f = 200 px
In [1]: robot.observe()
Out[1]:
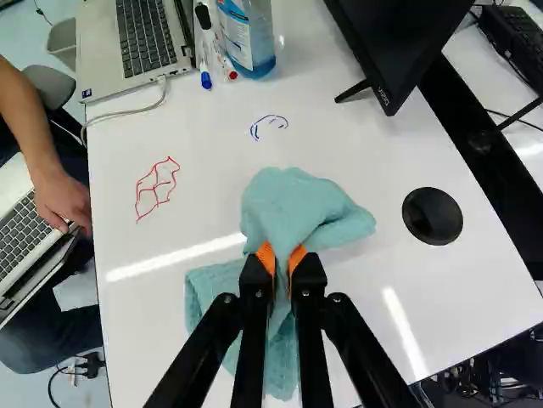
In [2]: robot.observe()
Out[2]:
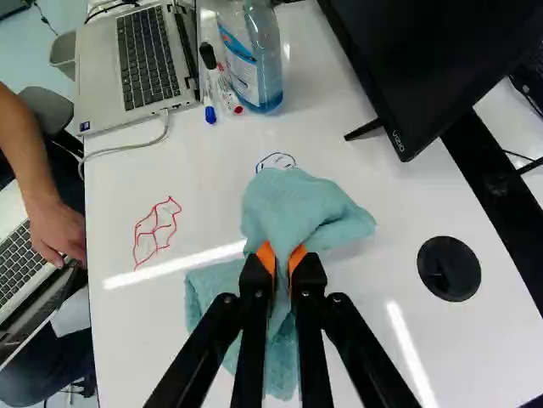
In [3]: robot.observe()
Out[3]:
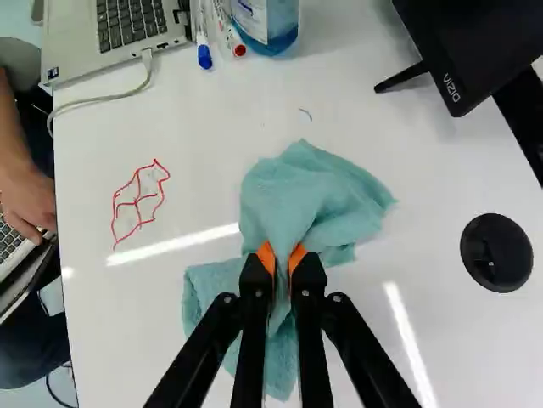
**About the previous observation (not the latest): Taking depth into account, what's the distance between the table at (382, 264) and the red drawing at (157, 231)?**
0.338 m.

